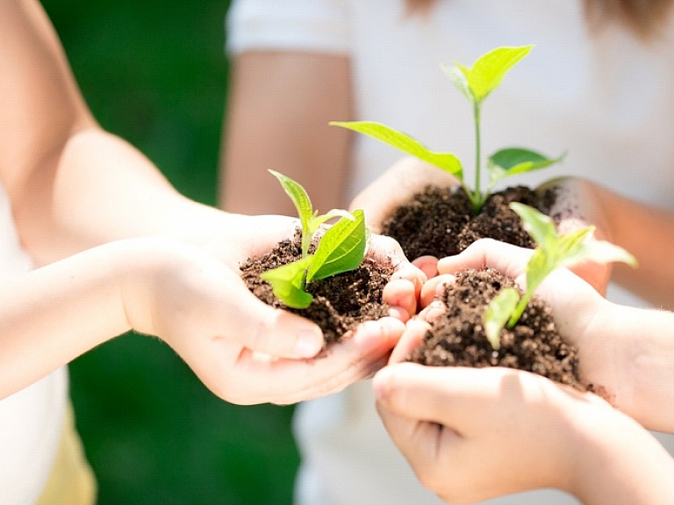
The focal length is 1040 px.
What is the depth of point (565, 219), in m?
0.610
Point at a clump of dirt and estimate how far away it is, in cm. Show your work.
Location: (459, 220)
Endpoints: (382, 231), (548, 208)
Size in pixels = √((548 − 382)² + (231 − 208)²) = 168 px
Actual size ≈ 10.2 cm
Distance = focal length × actual size / size in pixels = 1040 × 10.2 / 168 = 63.1 cm
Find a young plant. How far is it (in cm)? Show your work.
Location: (476, 95)
Endpoints: (333, 125), (532, 46)
Size in pixels = √((532 − 333)² + (125 − 46)²) = 214 px
Actual size ≈ 12.3 cm
Distance = focal length × actual size / size in pixels = 1040 × 12.3 / 214 = 59.8 cm
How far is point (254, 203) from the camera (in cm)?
78.7
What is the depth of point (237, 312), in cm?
50.4
